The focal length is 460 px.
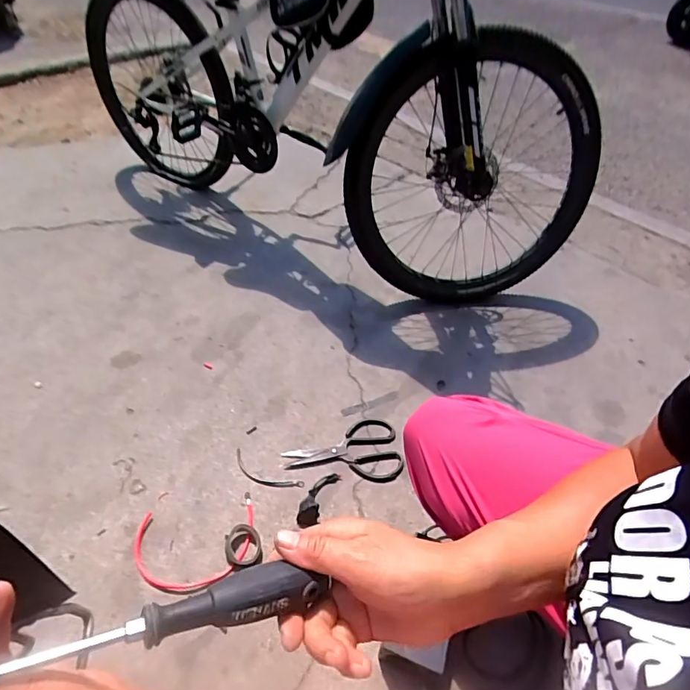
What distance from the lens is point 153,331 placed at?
1050 mm

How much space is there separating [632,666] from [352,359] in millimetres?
823

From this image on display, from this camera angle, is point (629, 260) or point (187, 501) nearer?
point (187, 501)

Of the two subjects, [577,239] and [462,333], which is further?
[577,239]

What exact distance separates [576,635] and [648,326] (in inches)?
42.35

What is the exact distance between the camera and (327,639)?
0.922 feet

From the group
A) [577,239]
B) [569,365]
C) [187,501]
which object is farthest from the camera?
[577,239]

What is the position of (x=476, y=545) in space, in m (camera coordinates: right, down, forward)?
(0.089, 0.136, 0.314)

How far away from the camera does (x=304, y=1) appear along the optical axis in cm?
96.3

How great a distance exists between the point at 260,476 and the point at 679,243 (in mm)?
1534

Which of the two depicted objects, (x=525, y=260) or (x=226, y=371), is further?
(x=525, y=260)

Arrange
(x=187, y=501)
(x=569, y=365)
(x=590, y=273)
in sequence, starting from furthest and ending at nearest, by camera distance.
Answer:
(x=590, y=273)
(x=569, y=365)
(x=187, y=501)

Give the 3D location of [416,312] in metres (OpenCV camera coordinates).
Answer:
(0.175, -0.078, 1.131)

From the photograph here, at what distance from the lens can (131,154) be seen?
1.621 metres

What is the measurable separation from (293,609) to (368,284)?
98.8cm

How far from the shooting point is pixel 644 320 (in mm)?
1153

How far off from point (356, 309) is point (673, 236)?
1.186m

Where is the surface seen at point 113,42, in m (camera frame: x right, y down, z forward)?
(-0.726, -0.951, 1.444)

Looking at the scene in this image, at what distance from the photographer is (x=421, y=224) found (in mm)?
1063

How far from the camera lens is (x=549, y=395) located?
978 mm

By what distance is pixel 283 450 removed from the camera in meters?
0.849

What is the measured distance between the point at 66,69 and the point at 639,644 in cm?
297.2

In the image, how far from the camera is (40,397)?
0.905 metres
